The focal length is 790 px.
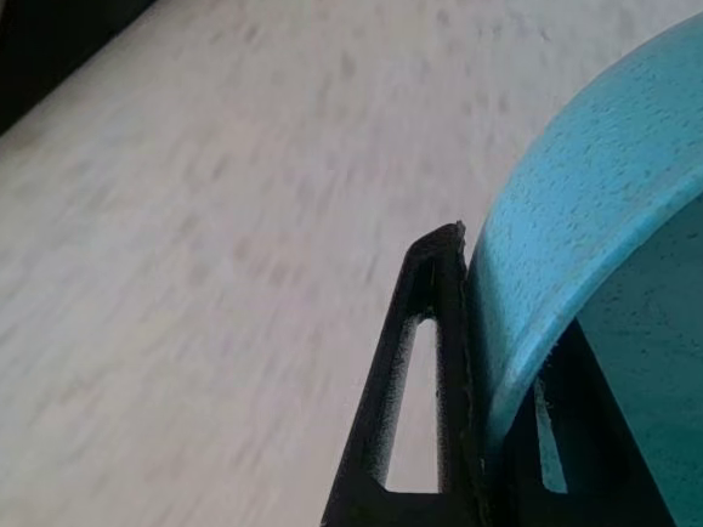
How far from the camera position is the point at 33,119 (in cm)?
17.6

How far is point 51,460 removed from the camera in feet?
0.647

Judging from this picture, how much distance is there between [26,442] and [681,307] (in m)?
0.155

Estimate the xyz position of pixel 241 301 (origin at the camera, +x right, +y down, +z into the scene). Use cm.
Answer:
(-2.6, 0.9, 19.2)

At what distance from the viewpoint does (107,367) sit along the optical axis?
19.3 centimetres

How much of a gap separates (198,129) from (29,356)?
0.068m

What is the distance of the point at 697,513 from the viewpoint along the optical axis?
15.7cm

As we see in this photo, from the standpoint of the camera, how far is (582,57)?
0.186 m

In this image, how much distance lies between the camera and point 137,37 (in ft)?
0.569

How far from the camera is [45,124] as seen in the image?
17.6cm

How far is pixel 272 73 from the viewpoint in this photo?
179 millimetres

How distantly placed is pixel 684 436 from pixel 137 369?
12.6 centimetres

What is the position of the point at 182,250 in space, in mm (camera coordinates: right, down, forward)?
(-39, -3, 187)

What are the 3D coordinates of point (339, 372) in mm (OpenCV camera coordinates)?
(-3, 28, 201)

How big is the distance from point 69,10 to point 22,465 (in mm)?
109

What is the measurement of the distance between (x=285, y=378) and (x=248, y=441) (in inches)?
0.78

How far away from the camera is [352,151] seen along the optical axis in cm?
18.6

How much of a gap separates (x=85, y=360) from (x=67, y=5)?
80mm
